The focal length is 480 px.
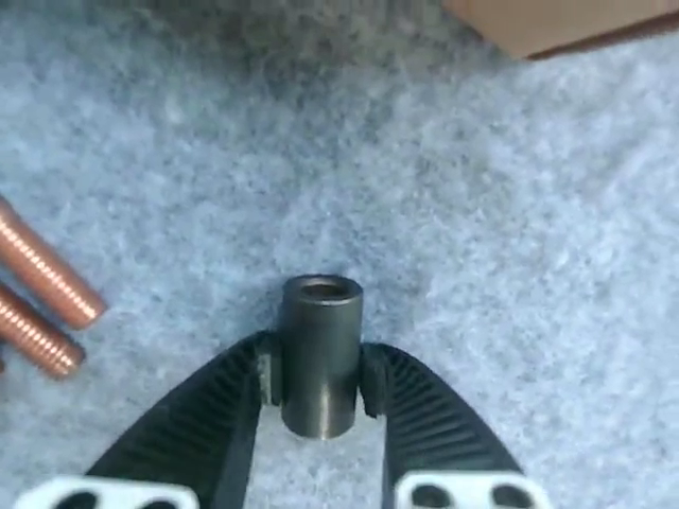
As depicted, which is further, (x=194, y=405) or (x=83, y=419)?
(x=83, y=419)

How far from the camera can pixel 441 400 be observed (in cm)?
9.7

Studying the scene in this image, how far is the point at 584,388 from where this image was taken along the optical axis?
0.416 ft

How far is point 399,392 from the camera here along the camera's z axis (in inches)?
3.89

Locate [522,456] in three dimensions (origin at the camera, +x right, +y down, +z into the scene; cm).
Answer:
(4.8, 5.6, 13.3)

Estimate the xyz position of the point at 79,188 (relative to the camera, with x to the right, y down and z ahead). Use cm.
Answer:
(-5.8, -1.4, 10.3)

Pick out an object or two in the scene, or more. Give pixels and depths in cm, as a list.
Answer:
- black sleeve [320, 337]: 10.3 cm

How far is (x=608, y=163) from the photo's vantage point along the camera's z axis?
0.11 metres

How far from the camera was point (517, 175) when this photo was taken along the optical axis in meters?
0.11

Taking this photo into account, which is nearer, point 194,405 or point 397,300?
point 194,405

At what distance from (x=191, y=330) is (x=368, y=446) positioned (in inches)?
2.20

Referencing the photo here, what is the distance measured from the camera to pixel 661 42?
0.334 feet

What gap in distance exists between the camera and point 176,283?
0.363 feet

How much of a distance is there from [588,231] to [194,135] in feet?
0.30

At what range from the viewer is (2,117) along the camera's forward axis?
0.319ft

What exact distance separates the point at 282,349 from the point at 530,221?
6.5cm

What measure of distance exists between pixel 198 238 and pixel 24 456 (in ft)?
0.25
